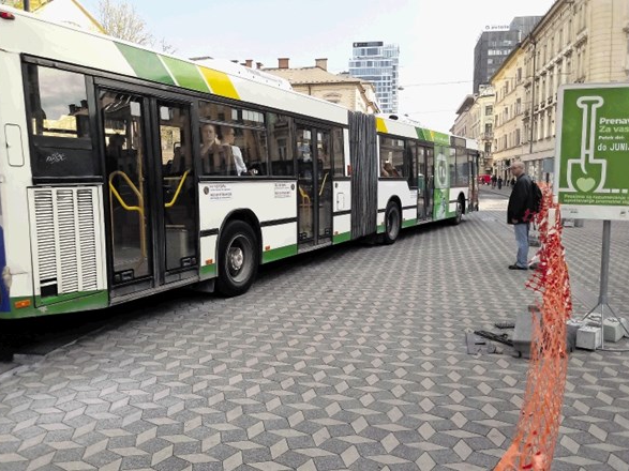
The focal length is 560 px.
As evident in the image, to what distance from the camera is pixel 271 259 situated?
8731 mm

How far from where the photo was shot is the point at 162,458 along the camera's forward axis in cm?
339

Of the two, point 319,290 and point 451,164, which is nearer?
point 319,290

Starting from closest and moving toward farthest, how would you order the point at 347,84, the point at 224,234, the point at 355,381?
1. the point at 355,381
2. the point at 224,234
3. the point at 347,84

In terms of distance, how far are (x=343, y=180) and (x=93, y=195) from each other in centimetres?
650

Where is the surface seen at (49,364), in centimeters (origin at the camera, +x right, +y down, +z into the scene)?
(-243, 118, 508)

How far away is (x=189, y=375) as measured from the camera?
4801 mm

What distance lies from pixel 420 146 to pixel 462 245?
10.8 ft

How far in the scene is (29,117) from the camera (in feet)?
15.8

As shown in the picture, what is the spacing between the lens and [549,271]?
7063mm

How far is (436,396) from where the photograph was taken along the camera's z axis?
14.3ft

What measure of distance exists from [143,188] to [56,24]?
1804 millimetres

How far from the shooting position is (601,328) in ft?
18.3

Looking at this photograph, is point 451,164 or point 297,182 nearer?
point 297,182

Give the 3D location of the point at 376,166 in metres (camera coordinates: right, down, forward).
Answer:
(1.44, -1.61, 13.00)

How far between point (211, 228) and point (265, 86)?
2624mm

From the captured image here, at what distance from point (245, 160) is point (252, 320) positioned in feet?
8.26

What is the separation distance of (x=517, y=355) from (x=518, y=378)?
0.58 meters

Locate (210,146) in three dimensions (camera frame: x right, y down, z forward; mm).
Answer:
(-1337, -1151, 7156)

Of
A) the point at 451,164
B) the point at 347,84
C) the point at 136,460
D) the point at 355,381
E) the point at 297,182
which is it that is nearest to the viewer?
the point at 136,460

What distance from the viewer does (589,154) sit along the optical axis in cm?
577

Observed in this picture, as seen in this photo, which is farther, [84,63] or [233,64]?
[233,64]

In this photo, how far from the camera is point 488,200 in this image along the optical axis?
3951cm
